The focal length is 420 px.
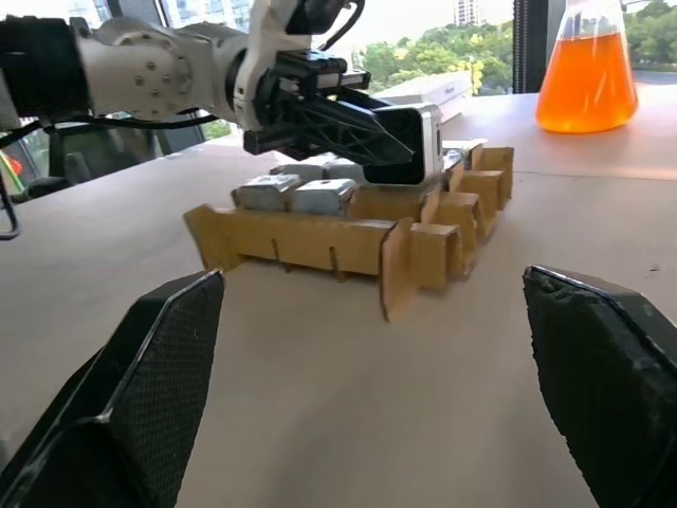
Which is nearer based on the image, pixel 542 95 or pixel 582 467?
pixel 582 467

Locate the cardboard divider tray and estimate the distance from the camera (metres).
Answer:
[349,239], 0.239 metres

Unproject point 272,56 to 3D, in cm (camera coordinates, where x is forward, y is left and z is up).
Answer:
(24.5, 3.7, 11.5)

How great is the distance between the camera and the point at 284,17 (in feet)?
0.767

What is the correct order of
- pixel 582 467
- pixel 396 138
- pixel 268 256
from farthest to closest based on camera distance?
1. pixel 268 256
2. pixel 396 138
3. pixel 582 467

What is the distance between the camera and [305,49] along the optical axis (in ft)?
0.827

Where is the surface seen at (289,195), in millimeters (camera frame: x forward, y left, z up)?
(276, 30, 38)

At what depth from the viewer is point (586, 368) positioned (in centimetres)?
7.1

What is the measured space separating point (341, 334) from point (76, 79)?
0.742 ft

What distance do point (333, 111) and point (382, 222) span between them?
0.067 m

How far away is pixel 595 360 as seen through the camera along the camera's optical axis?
0.069 metres

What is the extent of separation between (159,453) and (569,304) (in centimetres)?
7.6

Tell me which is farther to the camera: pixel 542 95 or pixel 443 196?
pixel 542 95

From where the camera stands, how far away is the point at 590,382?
7.0cm

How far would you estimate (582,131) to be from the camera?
1.405 ft

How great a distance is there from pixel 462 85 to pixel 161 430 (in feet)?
2.114

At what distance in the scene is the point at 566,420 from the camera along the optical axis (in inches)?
3.06

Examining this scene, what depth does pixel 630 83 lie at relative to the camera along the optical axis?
41.8 centimetres
